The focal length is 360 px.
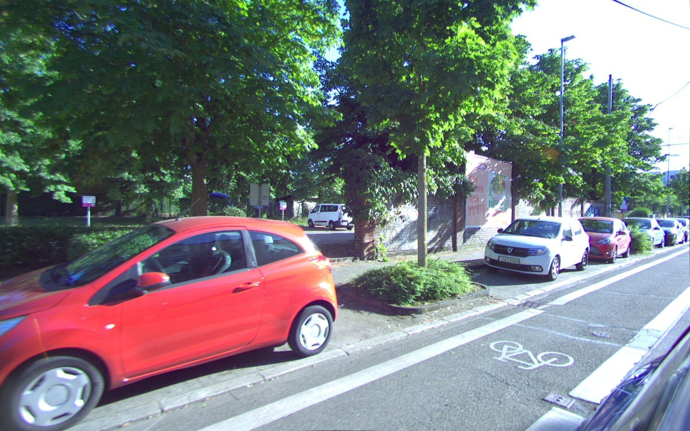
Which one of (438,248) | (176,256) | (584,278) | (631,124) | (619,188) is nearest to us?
(176,256)

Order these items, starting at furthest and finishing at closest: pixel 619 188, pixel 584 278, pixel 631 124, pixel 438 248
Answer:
pixel 619 188
pixel 631 124
pixel 438 248
pixel 584 278

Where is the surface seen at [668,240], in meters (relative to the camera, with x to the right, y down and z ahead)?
(16.92, 1.42, 18.40)

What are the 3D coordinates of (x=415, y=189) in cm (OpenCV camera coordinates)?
(227, -63, 1075)

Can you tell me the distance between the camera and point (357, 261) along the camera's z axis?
9297mm

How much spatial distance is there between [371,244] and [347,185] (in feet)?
5.57

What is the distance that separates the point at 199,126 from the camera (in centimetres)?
846

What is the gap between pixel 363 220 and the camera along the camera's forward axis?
9787mm

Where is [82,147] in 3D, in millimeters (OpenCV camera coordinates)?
(-4837, -1150, 6681)

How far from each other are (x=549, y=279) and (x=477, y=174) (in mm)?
5629

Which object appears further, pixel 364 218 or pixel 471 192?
pixel 471 192

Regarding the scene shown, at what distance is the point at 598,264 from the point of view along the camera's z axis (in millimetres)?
11285

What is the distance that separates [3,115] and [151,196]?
28.4ft

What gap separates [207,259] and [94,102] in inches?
122

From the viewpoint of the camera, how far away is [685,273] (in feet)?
31.4

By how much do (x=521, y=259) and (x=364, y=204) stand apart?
4.07m

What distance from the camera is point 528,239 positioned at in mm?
9068

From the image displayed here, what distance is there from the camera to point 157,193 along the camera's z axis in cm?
2393

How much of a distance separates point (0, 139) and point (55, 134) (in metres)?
13.0

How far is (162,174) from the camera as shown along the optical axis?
10331 mm

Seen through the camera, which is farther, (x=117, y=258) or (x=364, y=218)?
(x=364, y=218)

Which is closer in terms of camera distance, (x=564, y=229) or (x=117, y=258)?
(x=117, y=258)

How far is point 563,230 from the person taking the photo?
9409mm
